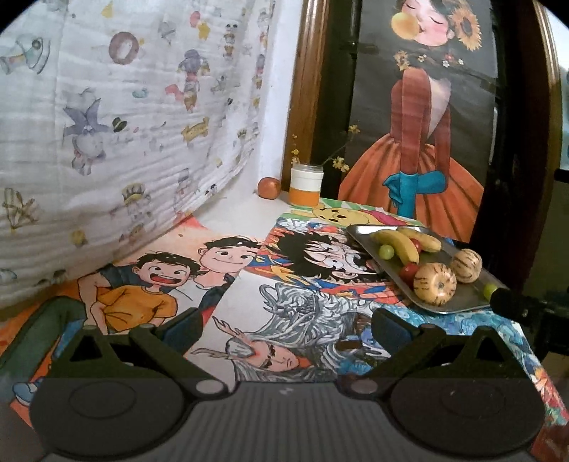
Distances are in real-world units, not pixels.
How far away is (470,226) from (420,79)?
0.60 meters

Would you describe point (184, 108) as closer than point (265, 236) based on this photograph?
Yes

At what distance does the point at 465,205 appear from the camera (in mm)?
844

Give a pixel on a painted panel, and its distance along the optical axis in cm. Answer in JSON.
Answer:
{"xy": [419, 142], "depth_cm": 80.6}

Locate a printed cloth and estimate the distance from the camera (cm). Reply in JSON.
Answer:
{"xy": [107, 125], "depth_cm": 17.2}

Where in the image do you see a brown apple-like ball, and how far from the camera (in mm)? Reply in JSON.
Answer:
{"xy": [268, 187], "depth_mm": 666}

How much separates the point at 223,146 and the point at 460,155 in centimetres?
85.3

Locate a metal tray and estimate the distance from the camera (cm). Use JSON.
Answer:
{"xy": [459, 302], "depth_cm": 27.2}

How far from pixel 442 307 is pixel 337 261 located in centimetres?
15.8

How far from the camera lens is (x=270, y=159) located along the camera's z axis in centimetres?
72.2

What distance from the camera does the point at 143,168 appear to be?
0.24 meters

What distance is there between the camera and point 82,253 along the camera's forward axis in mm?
179

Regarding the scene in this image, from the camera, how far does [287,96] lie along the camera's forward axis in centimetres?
65.2

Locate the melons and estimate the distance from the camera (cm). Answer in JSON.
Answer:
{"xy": [434, 284], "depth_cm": 25.1}

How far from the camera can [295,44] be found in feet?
1.94

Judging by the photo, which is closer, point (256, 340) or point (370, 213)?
point (256, 340)

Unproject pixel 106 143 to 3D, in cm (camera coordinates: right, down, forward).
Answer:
(-15.6, -8.9, 17.8)

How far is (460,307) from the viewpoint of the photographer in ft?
0.83

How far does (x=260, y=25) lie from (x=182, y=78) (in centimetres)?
33.5

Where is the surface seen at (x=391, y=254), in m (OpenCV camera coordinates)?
(0.162, 0.013, 0.384)

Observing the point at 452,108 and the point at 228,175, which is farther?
the point at 452,108

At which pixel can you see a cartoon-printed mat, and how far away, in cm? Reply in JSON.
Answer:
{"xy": [221, 284], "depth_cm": 26.9}

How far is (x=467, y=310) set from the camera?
0.841 ft
